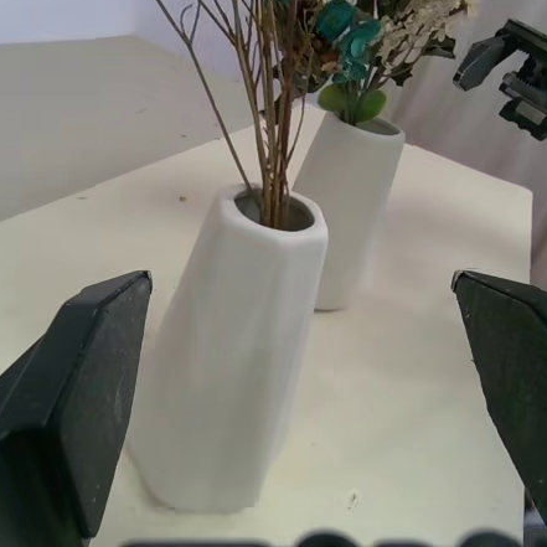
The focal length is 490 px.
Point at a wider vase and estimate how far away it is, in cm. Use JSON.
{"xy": [220, 367], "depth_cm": 18.5}
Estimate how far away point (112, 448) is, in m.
0.076
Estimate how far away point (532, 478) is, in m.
0.075
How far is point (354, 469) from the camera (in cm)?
26.3
